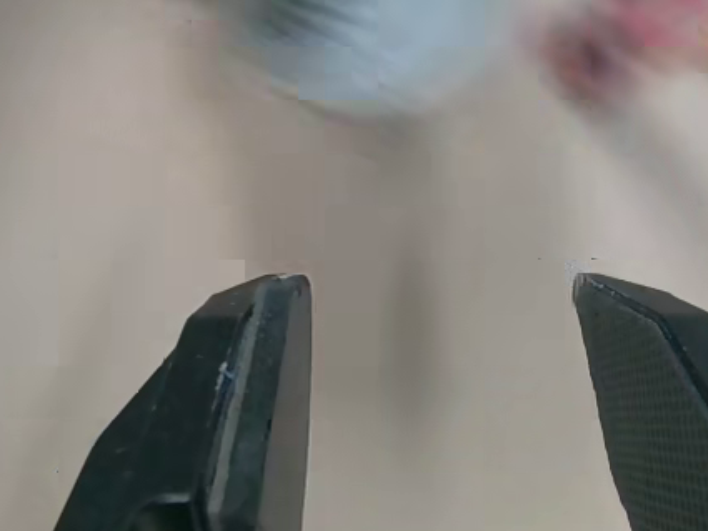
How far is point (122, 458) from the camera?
61mm

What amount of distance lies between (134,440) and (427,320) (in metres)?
0.20

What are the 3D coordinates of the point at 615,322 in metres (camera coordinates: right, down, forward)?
(0.035, 0.008, 0.087)

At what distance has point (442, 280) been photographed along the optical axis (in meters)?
0.27

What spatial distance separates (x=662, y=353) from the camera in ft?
0.24

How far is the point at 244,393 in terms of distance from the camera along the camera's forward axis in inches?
2.62

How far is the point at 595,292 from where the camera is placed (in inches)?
3.74

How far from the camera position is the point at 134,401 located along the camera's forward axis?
0.07 m

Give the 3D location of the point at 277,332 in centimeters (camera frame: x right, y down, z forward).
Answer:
(-0.9, 0.8, 7.5)

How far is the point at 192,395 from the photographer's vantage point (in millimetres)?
65

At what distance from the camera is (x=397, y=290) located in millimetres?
258

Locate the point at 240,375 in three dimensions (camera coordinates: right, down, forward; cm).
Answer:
(-1.2, 1.1, 6.8)

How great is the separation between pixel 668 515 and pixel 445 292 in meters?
0.20

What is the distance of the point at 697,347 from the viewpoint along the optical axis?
0.07 m
